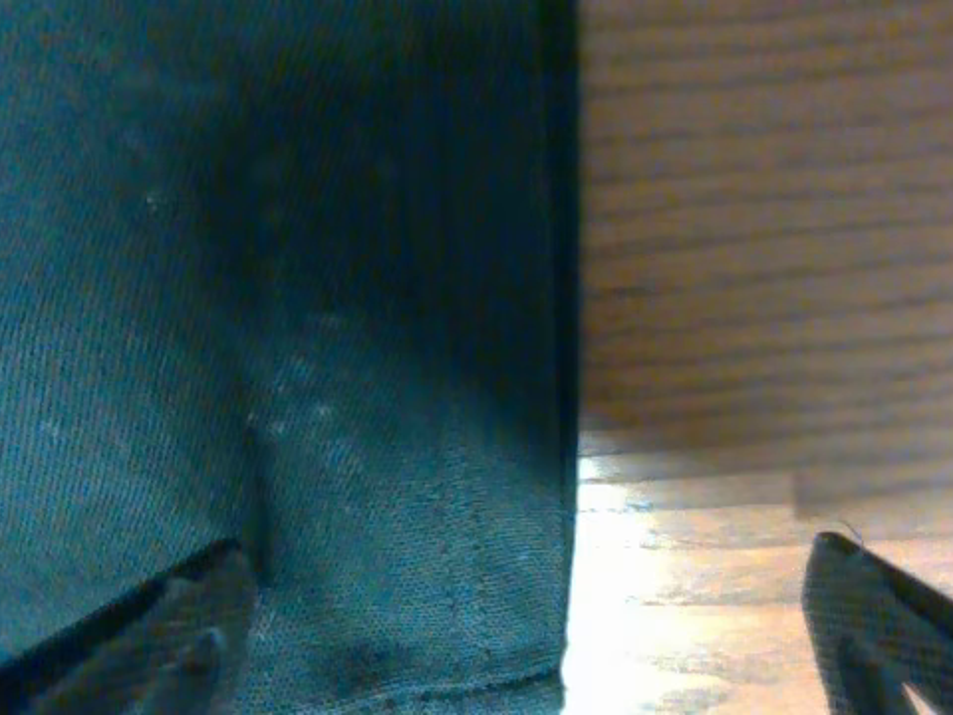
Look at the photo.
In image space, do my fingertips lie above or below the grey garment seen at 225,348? below
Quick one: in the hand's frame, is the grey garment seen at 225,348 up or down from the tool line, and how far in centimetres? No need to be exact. up: 3 centimetres
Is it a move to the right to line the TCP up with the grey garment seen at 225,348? nope
